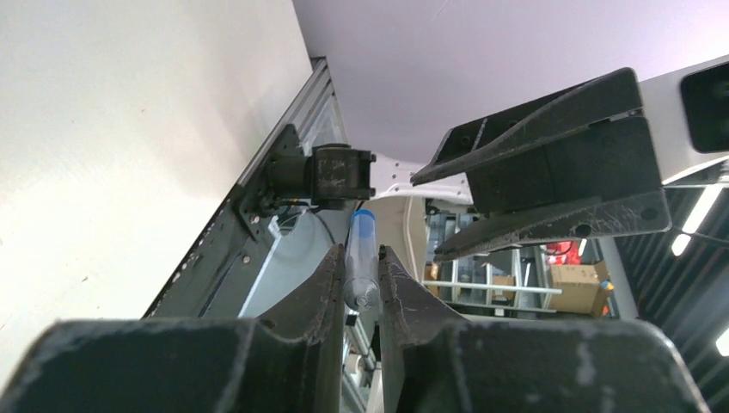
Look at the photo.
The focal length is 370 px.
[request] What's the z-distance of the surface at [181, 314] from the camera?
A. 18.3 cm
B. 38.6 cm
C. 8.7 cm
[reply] B.
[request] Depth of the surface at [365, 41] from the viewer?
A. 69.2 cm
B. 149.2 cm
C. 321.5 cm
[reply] A.
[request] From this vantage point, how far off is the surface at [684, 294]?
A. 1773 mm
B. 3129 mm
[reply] B.
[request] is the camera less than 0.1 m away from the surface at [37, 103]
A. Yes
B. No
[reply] B.
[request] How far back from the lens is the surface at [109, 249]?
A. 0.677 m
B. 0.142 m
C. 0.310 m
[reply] C.
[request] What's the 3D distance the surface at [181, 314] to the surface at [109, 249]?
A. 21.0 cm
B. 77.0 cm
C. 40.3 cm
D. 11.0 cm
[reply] D.
